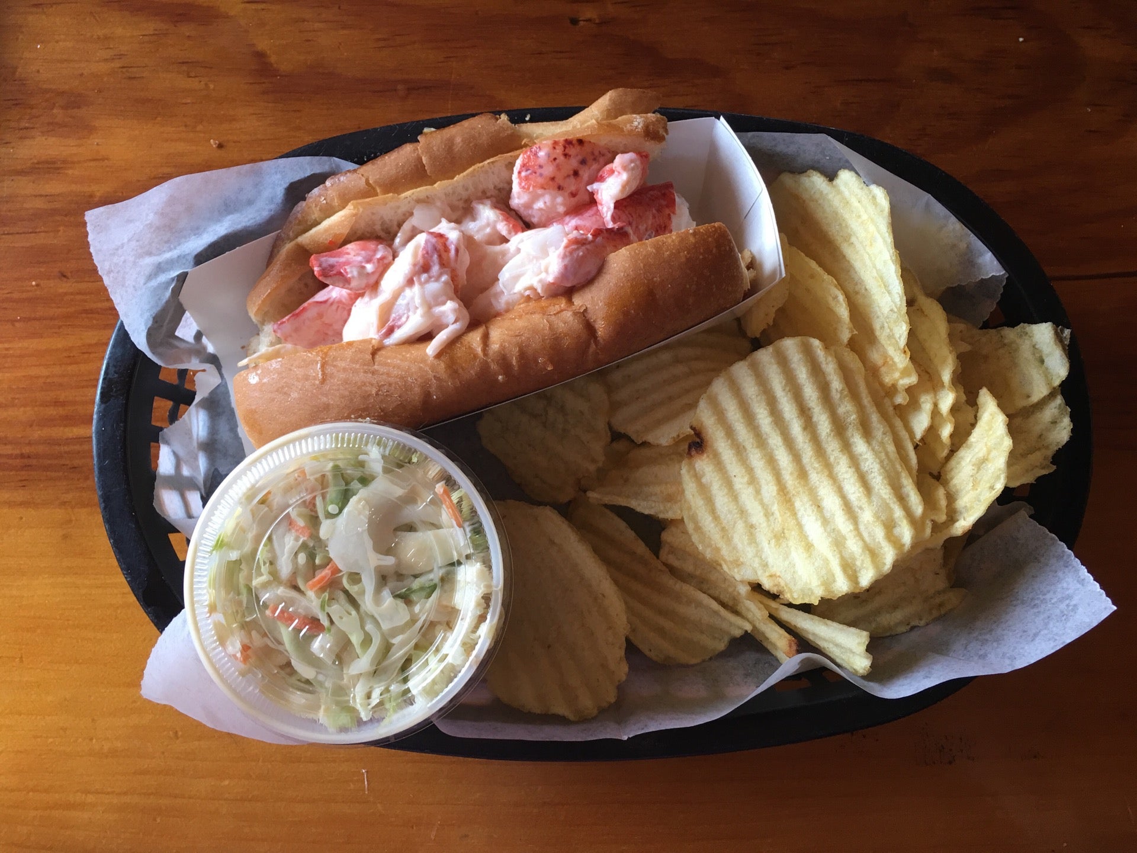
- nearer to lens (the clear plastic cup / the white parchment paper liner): The clear plastic cup
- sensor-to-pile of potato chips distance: 0.233 m
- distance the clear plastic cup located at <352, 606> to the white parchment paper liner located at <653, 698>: 0.083 m
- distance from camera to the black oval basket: 0.230 m
